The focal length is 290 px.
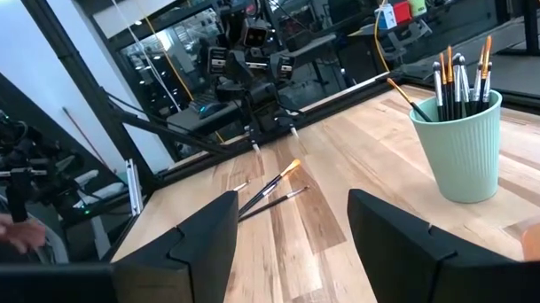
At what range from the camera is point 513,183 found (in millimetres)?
313

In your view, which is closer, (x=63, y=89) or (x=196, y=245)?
(x=196, y=245)

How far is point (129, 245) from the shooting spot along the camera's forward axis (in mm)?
560

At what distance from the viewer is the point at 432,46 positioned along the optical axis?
11.622 ft

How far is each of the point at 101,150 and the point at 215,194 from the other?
9.138 feet

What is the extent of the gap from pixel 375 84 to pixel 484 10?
399.8 centimetres

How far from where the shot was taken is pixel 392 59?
9.993 feet

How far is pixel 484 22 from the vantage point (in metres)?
3.63

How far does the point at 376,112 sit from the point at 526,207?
0.39 metres

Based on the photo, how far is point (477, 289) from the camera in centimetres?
4.9

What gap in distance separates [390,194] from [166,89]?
356.5 cm

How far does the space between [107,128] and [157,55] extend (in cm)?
311.3

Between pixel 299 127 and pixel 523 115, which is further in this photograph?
pixel 299 127

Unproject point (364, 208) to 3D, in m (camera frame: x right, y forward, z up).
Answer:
(0.030, 0.090, -0.018)

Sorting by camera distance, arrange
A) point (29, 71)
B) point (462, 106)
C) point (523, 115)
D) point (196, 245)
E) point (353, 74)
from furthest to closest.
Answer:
1. point (353, 74)
2. point (29, 71)
3. point (523, 115)
4. point (462, 106)
5. point (196, 245)

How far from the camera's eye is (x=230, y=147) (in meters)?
0.81

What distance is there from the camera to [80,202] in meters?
0.82

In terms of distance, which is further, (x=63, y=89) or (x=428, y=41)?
(x=428, y=41)

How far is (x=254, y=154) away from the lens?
2.376ft

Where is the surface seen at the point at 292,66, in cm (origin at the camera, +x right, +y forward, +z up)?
(4.8, 62.6, 18.5)

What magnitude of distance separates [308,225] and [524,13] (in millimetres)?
3540

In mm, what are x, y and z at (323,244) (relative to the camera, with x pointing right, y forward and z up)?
(65, 350, -113)

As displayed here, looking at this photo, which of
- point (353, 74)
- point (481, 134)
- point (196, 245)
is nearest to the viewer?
point (196, 245)
